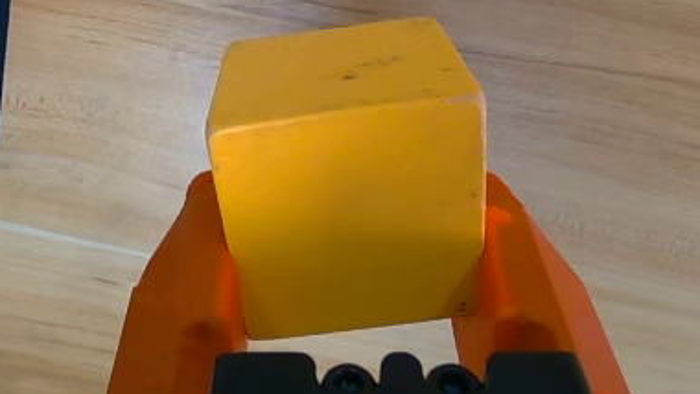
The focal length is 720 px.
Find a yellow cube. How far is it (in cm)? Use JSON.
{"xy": [345, 131], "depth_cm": 11.0}
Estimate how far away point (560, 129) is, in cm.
24.8
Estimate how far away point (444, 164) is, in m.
0.11
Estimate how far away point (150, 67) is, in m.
0.25
